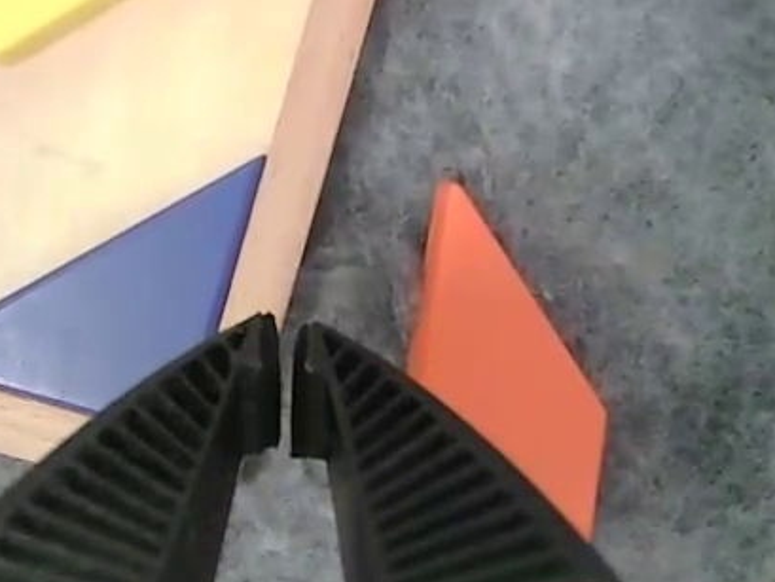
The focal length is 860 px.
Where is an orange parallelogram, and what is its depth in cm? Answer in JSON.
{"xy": [503, 344], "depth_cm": 14.2}
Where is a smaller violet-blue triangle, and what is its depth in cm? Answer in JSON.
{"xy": [105, 304], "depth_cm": 14.3}
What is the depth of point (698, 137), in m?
0.152
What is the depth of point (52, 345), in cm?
14.3
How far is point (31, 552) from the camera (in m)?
0.085
